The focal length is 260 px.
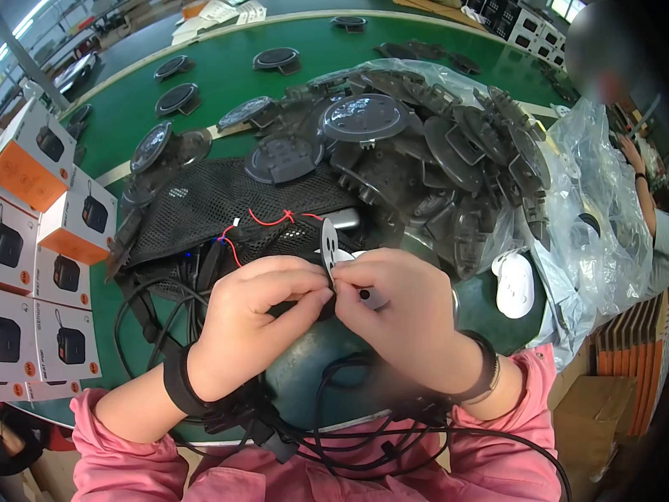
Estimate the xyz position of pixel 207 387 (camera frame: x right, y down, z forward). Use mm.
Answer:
(-89, 99, 150)

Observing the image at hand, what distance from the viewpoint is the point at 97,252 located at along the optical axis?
0.754 ft

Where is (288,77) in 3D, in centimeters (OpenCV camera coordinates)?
(-8.2, -35.7, 43.6)

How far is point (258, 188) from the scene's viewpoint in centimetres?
24.7

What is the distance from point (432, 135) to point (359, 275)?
0.169 meters

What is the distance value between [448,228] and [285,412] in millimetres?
258

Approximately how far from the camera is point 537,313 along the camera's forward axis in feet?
0.906

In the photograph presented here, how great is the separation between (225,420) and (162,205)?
22.9 centimetres

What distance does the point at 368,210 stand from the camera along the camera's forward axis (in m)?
0.251

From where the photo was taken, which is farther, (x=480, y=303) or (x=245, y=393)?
(x=480, y=303)

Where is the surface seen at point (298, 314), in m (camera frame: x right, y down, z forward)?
(-0.024, 0.043, 0.170)

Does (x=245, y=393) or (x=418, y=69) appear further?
(x=418, y=69)

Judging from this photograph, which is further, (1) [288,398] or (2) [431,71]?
(2) [431,71]

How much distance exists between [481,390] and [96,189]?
50.4cm

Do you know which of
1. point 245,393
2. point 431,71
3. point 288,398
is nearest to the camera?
point 245,393

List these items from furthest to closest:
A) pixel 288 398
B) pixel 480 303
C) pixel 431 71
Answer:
pixel 431 71 → pixel 480 303 → pixel 288 398

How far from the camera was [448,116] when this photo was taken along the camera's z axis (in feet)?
0.834

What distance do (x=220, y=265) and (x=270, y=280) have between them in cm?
9.8

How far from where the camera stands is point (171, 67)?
37.3cm

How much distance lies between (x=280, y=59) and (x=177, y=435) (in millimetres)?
611

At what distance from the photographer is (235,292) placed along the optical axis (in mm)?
146

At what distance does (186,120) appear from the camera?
13.46 inches

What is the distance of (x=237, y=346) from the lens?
0.144m
